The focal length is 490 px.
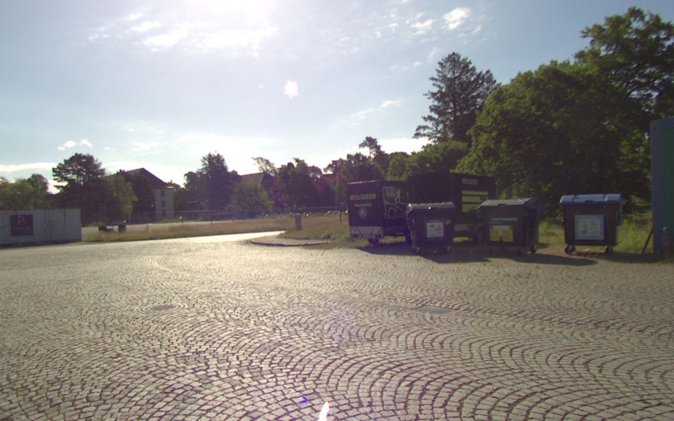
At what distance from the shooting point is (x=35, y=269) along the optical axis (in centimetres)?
1438

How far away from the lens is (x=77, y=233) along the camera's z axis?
3605 centimetres

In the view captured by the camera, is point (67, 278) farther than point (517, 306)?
Yes

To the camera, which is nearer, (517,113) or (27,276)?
(27,276)

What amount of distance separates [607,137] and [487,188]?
17747 mm

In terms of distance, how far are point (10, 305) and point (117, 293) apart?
5.90ft

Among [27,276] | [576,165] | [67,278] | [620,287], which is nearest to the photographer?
[620,287]

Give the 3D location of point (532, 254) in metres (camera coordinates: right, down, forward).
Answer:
(4.67, 1.03, 12.59)

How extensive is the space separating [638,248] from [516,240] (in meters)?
2.56

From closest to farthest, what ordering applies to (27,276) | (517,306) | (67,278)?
(517,306) → (67,278) → (27,276)

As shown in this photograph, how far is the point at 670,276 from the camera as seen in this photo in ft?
28.8

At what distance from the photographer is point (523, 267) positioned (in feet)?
34.9

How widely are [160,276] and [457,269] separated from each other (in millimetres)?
6700

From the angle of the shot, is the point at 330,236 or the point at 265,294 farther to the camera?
the point at 330,236

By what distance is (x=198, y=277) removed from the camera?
11.3 metres

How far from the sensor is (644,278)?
28.7 feet

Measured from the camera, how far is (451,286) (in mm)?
8794

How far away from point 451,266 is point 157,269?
7769 mm

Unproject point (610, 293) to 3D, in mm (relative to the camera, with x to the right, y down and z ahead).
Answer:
(3921, 1173, 7675)

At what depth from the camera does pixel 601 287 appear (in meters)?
8.03

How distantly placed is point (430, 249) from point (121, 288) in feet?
29.1

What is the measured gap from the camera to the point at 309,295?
320 inches

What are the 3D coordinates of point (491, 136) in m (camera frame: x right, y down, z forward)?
(9.88, -4.68, 33.68)
